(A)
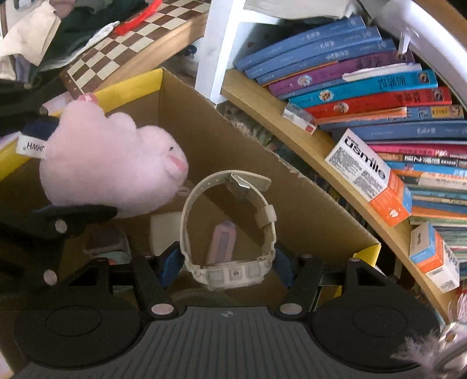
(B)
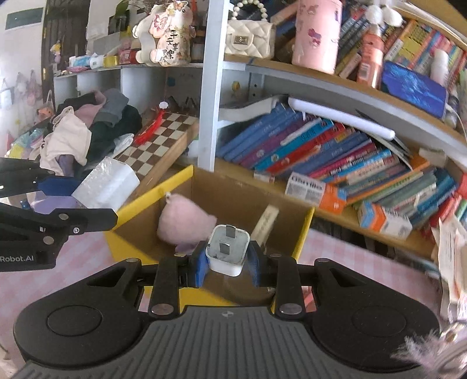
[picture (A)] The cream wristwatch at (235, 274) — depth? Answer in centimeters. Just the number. 11.2
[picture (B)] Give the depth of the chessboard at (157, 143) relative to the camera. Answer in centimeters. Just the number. 51.7
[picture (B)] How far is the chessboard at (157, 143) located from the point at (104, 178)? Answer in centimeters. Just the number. 38.3
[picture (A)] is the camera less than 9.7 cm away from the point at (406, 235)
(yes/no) no
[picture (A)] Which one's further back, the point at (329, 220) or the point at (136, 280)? point at (329, 220)
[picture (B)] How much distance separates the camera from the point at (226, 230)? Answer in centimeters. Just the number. 13.6
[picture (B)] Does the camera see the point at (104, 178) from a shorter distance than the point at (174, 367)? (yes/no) no
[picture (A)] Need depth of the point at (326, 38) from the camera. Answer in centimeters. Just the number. 21.6
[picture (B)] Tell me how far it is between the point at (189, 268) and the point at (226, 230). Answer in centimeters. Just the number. 4.1
